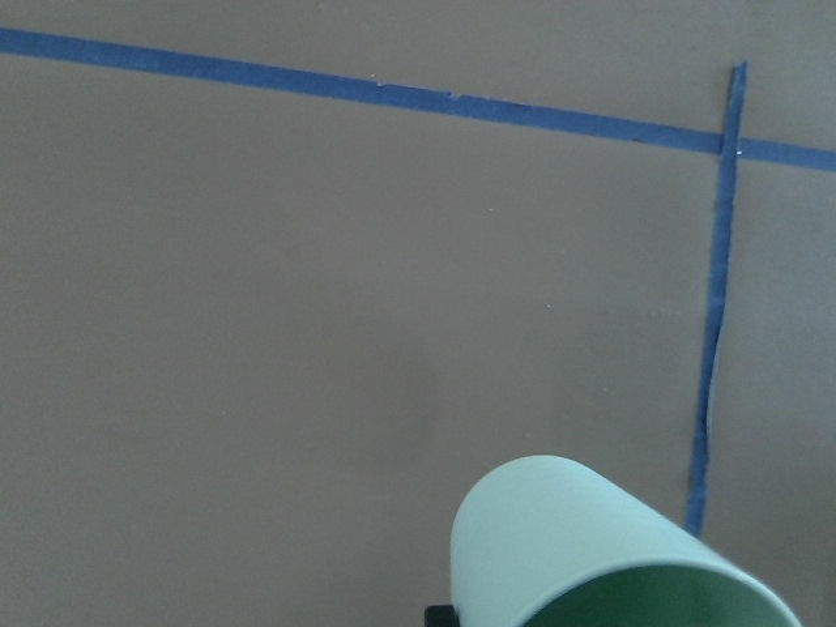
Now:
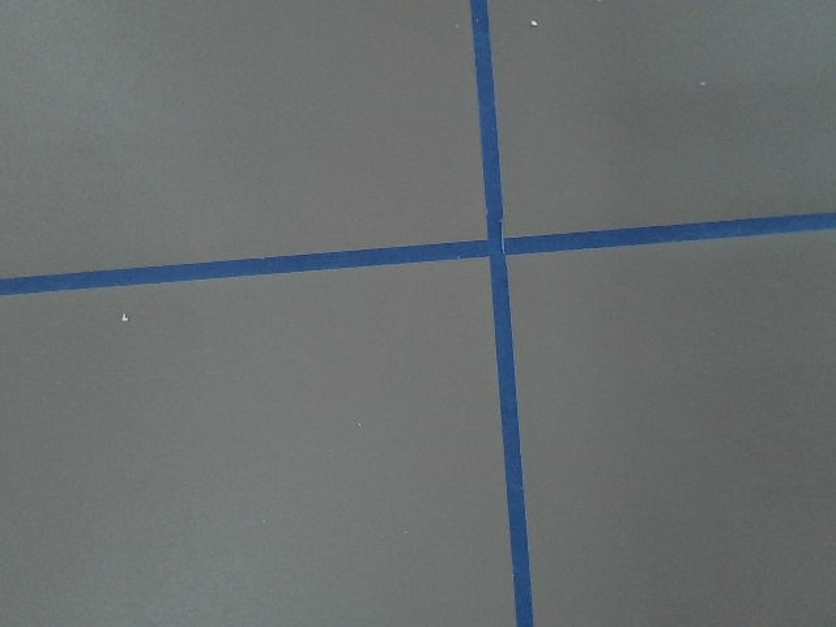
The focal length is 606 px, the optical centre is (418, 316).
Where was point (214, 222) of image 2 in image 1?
out of view
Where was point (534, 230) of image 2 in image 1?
out of view
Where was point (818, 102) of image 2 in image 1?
out of view
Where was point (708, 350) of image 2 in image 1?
[75, 226]
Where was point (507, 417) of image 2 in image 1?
out of view
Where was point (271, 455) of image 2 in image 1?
out of view
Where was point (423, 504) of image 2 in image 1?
out of view
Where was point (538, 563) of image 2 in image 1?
out of view
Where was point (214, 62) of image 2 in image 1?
out of view
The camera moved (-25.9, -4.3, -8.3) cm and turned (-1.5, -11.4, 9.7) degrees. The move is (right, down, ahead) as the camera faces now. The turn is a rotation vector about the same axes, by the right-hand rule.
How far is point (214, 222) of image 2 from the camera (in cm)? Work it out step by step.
Match in image 1: out of view, so can't triangulate
Estimated depth ≈ 36.1 cm
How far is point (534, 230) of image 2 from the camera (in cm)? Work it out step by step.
Match in image 1: out of view, so can't triangulate
Estimated depth ≈ 35.3 cm
